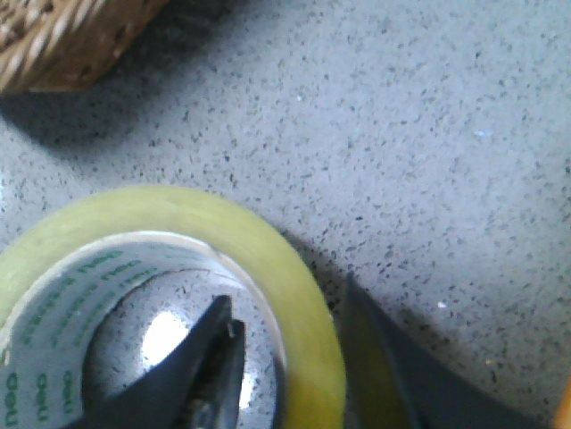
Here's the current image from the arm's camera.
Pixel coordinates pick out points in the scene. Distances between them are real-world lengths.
Operator: How far would I have to move to get from the spot at (137, 145) to the spot at (47, 371) in a straight line? Reply in plain English.
Robot: As the crow flies, the spot at (137, 145) to the spot at (47, 371) is 9.5 cm.
Operator: What's the depth to the spot at (255, 395)? Reply in plain English.
Robot: By my estimate, the spot at (255, 395) is 15.9 cm from the camera.
Operator: Along the viewing direction, how far away is the spot at (467, 17)? Reply in plain English.
Robot: From the lens, the spot at (467, 17) is about 20.1 cm away.
